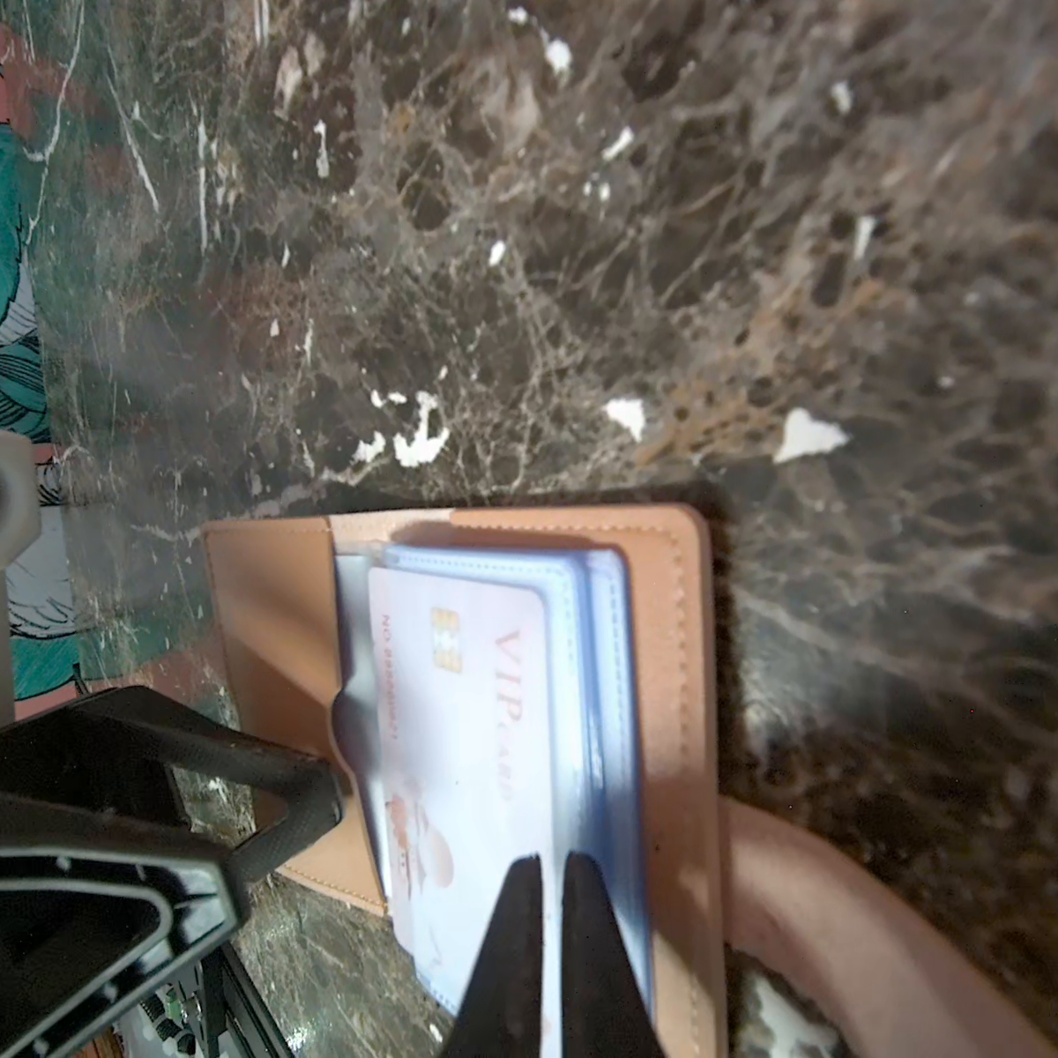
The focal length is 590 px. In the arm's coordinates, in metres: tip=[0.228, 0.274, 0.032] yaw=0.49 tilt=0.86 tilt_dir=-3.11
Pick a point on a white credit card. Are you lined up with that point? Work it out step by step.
White credit card: at (456, 633)
Spot straight below the gripper: (612, 839)
Gap right in the picture ≈ -0.030 m
Gap up in the picture ≈ 0.032 m
Picture right, in the arm's axes = (cos(yaw), sin(yaw)) = (cos(0.49), sin(0.49)) = (0.882, 0.471)
Picture up, in the arm's axes = (-sin(yaw), cos(yaw)) = (-0.471, 0.882)
Move = gap right * picture right + gap up * picture up = -0.030 * (0.882, 0.471) + 0.032 * (-0.471, 0.882) = (-0.042, 0.014) m
Goal = tip + move = (0.228, 0.274) + (-0.042, 0.014) = (0.186, 0.288) m
Length of the move = sqrt((-0.042)^2 + 0.014^2) = 0.044 m
Lined up (within 0.02 m)? 0.044 >= 0.02, so no
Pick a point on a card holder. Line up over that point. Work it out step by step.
Card holder: at (273, 575)
Spot straight below the gripper: (612, 839)
Gap right in the picture ≈ -0.122 m
Gap up in the picture ≈ 0.031 m
Picture right, in the arm's axes = (cos(yaw), sin(yaw)) = (cos(0.49), sin(0.49)) = (0.882, 0.471)
Picture up, in the arm's axes = (-sin(yaw), cos(yaw)) = (-0.471, 0.882)
Move = gap right * picture right + gap up * picture up = -0.122 * (0.882, 0.471) + 0.031 * (-0.471, 0.882) = (-0.122, -0.030) m
Goal = tip + move = (0.228, 0.274) + (-0.122, -0.030) = (0.106, 0.244) m
Length of the move = sqrt((-0.122)^2 + (-0.030)^2) = 0.126 m
Lined up to begin with (within 0.02 m)? 0.126 >= 0.02, so no
